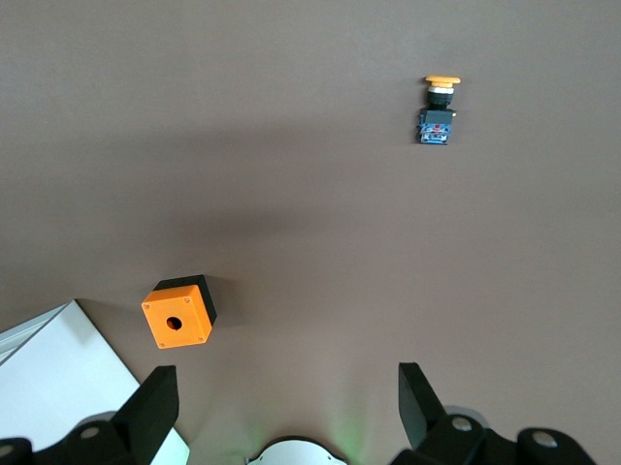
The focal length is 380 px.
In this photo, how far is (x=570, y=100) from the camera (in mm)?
455

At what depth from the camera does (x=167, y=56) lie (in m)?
0.449

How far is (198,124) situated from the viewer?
18.81 inches

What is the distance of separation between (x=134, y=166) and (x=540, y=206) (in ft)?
1.809

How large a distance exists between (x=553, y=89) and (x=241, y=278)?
18.84 inches

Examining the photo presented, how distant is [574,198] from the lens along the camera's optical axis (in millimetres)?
500

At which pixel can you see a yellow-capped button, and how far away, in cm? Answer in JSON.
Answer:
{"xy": [439, 111], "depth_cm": 43.9}

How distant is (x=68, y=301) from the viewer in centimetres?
57.9

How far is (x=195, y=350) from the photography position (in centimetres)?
60.8

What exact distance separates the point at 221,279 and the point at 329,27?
1.204 feet

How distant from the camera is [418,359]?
605 millimetres

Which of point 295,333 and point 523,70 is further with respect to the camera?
point 295,333

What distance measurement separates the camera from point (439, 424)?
4.21 inches

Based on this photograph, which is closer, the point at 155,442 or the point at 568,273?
the point at 155,442

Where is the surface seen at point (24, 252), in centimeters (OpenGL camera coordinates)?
(-42.6, -2.7, -55.1)

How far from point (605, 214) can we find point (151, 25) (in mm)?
633

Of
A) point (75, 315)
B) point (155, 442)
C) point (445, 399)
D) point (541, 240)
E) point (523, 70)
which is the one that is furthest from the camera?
point (445, 399)

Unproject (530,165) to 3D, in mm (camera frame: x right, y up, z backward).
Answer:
(284, 90, -486)
